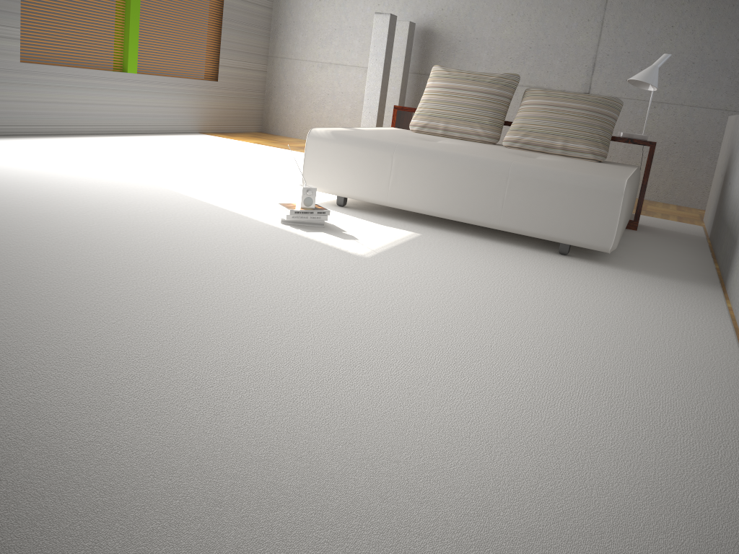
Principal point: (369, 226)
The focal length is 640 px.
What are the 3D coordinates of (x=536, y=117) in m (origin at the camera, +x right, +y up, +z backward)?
(1.32, 0.85, -5.03)

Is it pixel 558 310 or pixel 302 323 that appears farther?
pixel 558 310

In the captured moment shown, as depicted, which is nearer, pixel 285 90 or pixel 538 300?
pixel 538 300

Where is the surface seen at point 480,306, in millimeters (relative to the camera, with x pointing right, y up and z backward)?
(479, -345, -2742)

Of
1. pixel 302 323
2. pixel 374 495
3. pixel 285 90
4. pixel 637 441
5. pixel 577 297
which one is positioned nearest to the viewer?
pixel 374 495

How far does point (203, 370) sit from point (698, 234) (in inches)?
189

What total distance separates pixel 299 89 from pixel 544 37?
3.40 metres

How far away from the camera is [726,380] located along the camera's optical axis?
2275 millimetres

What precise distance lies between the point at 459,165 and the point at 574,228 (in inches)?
31.3

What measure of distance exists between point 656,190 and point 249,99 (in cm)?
540

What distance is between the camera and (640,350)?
246 centimetres

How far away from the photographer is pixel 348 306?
99.3 inches

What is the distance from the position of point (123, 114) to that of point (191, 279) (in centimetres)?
498

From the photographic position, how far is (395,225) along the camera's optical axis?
4148 millimetres

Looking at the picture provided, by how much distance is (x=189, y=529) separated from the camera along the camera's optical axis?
1206 mm

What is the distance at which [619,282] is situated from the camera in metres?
3.45

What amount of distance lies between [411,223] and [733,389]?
93.4 inches

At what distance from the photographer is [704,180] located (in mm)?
6999

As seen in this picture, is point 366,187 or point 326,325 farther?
point 366,187

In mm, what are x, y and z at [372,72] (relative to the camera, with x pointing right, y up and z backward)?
(30, 1796, -7463)

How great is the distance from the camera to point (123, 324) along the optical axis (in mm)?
2085

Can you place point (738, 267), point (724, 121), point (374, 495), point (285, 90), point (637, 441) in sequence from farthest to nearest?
point (285, 90) > point (724, 121) > point (738, 267) > point (637, 441) > point (374, 495)

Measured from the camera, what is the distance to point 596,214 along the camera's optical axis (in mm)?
3718
